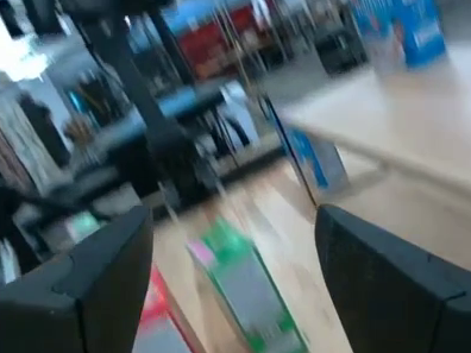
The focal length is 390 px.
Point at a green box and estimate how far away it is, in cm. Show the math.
Position in the image: (224, 252)
Opposite edges: (229, 311), (273, 283)
Size in the image = √((273 − 229)² + (311 − 283)²) = 52 px
True size ≈ 4.3 cm
Distance from the camera = focal length × true size ÷ size in the image = 390 × 4.3 ÷ 52 = 32.2 cm
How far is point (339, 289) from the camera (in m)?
0.091
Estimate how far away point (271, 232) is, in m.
0.541
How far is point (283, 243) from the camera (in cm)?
50.2
